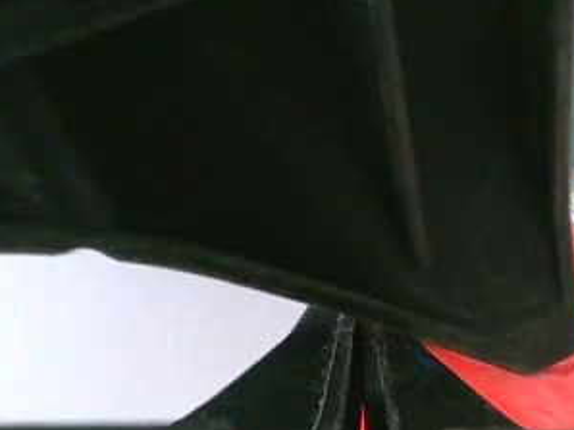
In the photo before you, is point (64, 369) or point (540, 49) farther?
point (64, 369)

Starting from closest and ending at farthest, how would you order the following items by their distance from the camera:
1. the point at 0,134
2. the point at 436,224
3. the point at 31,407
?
1. the point at 0,134
2. the point at 436,224
3. the point at 31,407

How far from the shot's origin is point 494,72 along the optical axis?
9.3cm

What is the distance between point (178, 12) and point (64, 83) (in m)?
0.01

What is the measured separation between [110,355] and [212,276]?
503mm

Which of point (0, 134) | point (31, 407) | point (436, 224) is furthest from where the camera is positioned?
point (31, 407)

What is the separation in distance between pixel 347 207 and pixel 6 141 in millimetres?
41

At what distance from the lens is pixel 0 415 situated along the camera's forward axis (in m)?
0.55

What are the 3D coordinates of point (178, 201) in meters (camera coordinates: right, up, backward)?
(-0.012, 0.002, -0.086)

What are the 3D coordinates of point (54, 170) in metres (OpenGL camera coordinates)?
(-0.022, 0.004, -0.076)

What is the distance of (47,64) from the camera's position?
0.241 ft

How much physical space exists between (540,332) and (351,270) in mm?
35

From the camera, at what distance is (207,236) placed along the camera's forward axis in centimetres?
8.9

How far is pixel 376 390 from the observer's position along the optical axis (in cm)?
8.9

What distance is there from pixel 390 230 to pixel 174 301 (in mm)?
501

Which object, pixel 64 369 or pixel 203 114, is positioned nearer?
pixel 203 114

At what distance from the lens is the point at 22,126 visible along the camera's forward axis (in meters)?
0.07

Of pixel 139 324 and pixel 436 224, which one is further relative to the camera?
pixel 139 324

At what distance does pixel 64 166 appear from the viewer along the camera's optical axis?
0.252ft

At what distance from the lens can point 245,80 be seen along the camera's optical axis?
0.08m

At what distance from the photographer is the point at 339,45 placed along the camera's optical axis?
0.283 ft

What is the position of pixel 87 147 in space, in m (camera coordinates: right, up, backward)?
(-0.020, 0.007, -0.078)

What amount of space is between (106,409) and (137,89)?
522 mm
